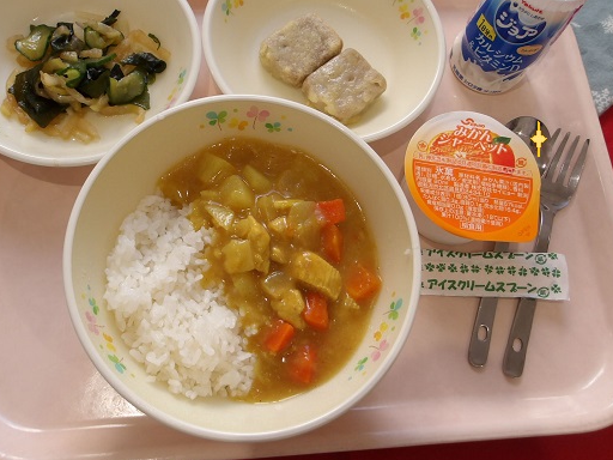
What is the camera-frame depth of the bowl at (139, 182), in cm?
31.2
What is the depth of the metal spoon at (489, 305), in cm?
35.3
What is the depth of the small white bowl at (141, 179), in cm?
31.2
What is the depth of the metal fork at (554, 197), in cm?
35.1
